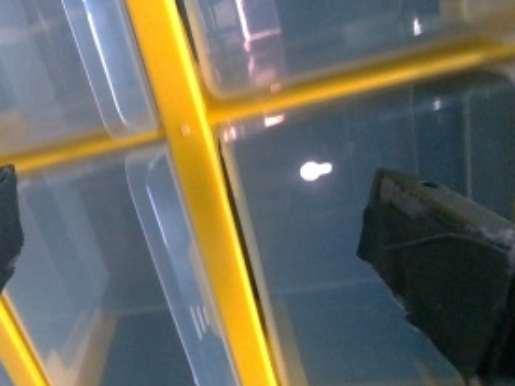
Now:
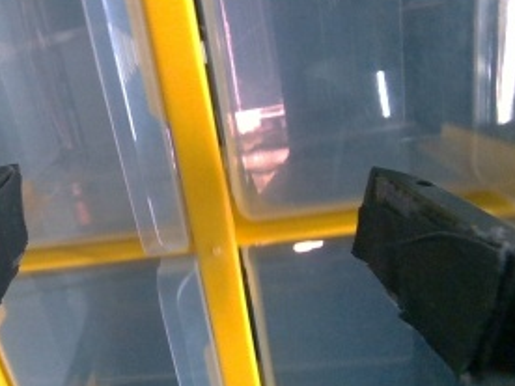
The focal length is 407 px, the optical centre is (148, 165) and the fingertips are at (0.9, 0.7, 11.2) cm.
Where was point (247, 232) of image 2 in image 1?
[219, 111]
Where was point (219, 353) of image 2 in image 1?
[203, 256]
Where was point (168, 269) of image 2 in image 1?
[139, 158]
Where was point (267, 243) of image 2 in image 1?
[241, 119]
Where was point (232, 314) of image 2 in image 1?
[210, 199]
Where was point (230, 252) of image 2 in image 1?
[201, 132]
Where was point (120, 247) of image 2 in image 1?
[90, 141]
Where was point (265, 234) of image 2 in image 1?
[239, 110]
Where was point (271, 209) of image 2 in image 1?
[244, 86]
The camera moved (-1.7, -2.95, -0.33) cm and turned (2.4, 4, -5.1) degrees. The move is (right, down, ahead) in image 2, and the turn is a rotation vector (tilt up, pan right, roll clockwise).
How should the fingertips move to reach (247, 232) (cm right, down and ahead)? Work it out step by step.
In image 1: (219, 111)
Lens distortion: small
Without the rotation = (219, 111) rotated by (-2.4, -4, 5.1) degrees = (194, 134)
Shift in y = 134 - 232 = -98 px
Pixels from centre = 134 - 165 = -31 px
Depth = (focal length * move down - pixels from centre * move ahead) / shift = (407 * (-2.95) - (-31) * (-0.33)) / (-98) = (-1200.65 - 10.23) / (-98) = -1210.88 / (-98) = 12.4 cm
Right of the camera = (x - centre x) * depth / focal length = (247 - 148) * 12.4 / 407 = 3.0 cm
Down from the camera = (y - centre y) * depth / focal length = (232 - 165) * 12.4 / 407 = 2.0 cm
From the fingertips = (right, down, depth) - fingertips = (3.0, 2.0, 12.4) - (0.9, 0.7, 11.2) = (2.1, 1.3, 1.2) cm
Between the fingers? maybe
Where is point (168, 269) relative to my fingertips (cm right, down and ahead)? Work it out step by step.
In image 1: (139, 158)
Lens distortion: small
Without the rotation = (139, 158) rotated by (-2.4, -4, 5.1) degrees = (110, 173)
Shift in y = 173 - 269 = -96 px
Pixels from centre = 173 - 165 = 8 px
Depth = (focal length * move down - pixels from centre * move ahead) / shift = (407 * (-2.95) - 8 * (-0.33)) / (-96) = (-1200.65 - (-2.64)) / (-96) = -1198.01 / (-96) = 12.5 cm
Right of the camera = (x - centre x) * depth / focal length = (168 - 148) * 12.5 / 407 = 0.6 cm
Down from the camera = (y - centre y) * depth / focal length = (269 - 165) * 12.5 / 407 = 3.2 cm
From the fingertips = (right, down, depth) - fingertips = (0.6, 3.2, 12.5) - (0.9, 0.7, 11.2) = (-0.3, 2.5, 1.3) cm
Between the fingers? no
